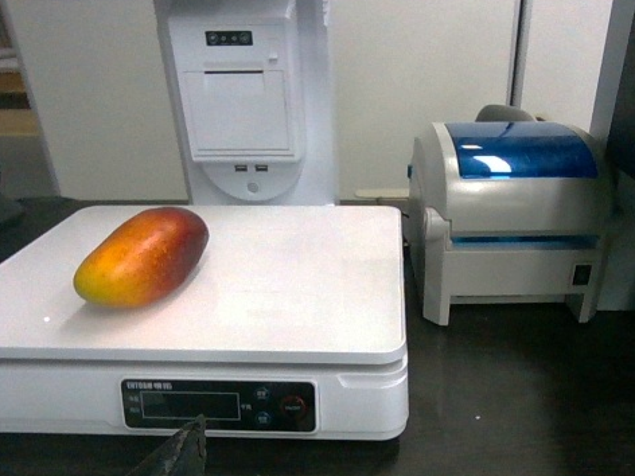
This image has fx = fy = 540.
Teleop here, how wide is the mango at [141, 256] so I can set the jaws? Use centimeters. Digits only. 5.9
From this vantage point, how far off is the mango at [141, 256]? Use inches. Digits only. 14.8
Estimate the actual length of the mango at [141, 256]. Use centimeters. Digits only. 10.2
